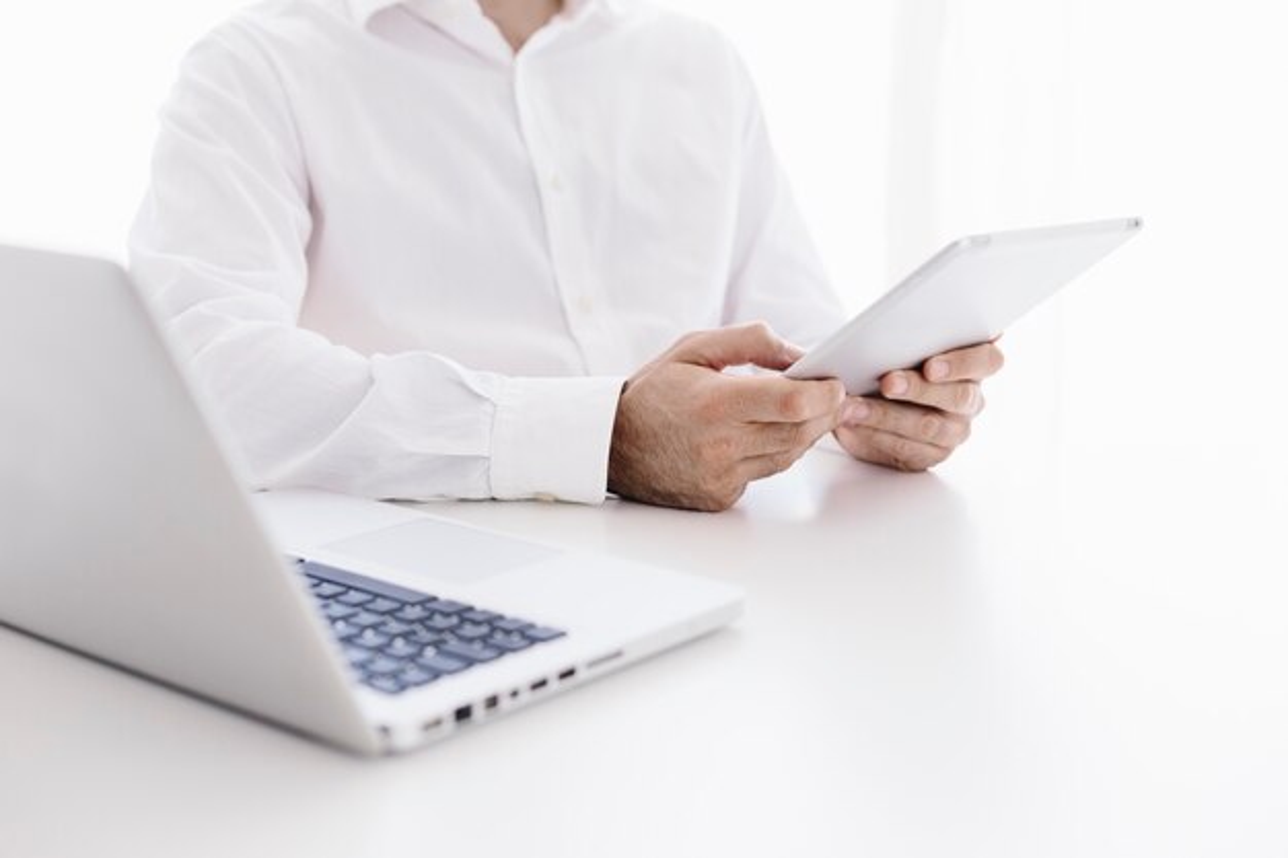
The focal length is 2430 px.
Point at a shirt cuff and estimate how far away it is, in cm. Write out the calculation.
Location: (554, 439)
Opposite edges: (498, 496), (612, 377)
Apparent size = √((612 - 498)² + (496 - 377)²) = 165 px
Physical size ≈ 11.3 cm
Distance = focal length · physical size / apparent size = 2430 · 11.3 / 165 = 166.4 cm
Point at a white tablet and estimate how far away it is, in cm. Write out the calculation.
Location: (959, 301)
Opposite edges: (786, 375), (1136, 219)
Apparent size = √((1136 - 786)² + (375 - 219)²) = 383 px
Physical size ≈ 25.9 cm
Distance = focal length · physical size / apparent size = 2430 · 25.9 / 383 = 164.3 cm
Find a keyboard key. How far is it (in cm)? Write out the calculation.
Location: (365, 583)
Opposite edges: (303, 566), (433, 597)
Apparent size = √((433 - 303)² + (597 - 566)²) = 134 px
Physical size ≈ 7.4 cm
Distance = focal length · physical size / apparent size = 2430 · 7.4 / 134 = 134.2 cm
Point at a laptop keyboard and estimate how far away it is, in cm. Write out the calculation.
Location: (412, 630)
Opposite edges: (322, 610), (560, 636)
Apparent size = √((560 - 322)² + (636 - 610)²) = 239 px
Physical size ≈ 12.7 cm
Distance = focal length · physical size / apparent size = 2430 · 12.7 / 239 = 129.1 cm
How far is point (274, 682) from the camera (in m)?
1.197
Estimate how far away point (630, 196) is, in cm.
214.2
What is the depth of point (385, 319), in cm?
203.0
